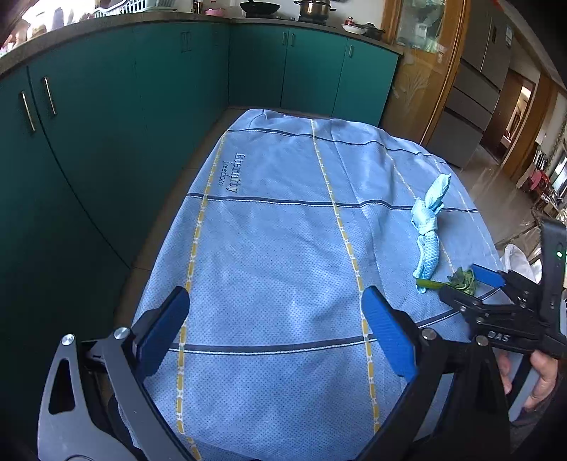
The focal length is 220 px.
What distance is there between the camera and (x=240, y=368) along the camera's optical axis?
140mm

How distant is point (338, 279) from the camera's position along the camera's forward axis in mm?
194

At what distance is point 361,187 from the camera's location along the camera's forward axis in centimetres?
28.9

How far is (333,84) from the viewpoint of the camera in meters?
1.345

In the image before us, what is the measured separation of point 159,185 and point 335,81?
1.411m

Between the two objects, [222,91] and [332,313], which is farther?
[222,91]

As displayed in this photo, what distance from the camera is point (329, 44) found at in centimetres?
108.8

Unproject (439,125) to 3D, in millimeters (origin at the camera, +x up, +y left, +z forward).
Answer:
(847, -1357, 1254)

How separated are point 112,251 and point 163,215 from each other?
329 mm

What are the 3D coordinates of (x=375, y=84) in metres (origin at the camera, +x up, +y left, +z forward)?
(1.104, -0.780, 1.277)

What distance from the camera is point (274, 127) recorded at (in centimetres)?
35.9

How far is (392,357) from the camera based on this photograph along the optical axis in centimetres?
6.9

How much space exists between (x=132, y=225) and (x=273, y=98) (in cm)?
139.6

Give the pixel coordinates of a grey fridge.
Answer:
(475,82)

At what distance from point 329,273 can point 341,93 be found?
1675mm

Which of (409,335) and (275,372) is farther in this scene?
(275,372)

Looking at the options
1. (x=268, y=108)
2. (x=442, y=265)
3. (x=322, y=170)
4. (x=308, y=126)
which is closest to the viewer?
(x=442, y=265)

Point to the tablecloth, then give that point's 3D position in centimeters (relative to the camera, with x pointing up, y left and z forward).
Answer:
(283, 248), at (-2.0, -0.9, 21.4)

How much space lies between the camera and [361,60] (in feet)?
3.746
